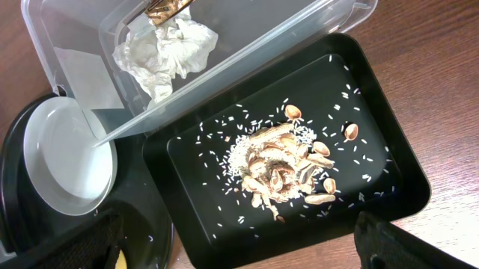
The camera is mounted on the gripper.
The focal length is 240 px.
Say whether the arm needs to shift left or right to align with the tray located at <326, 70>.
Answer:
Looks like right.
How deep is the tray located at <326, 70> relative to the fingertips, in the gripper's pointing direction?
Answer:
About 205 mm.
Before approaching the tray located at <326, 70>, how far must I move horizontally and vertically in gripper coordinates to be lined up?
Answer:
Go 99 mm right and 23 mm up.
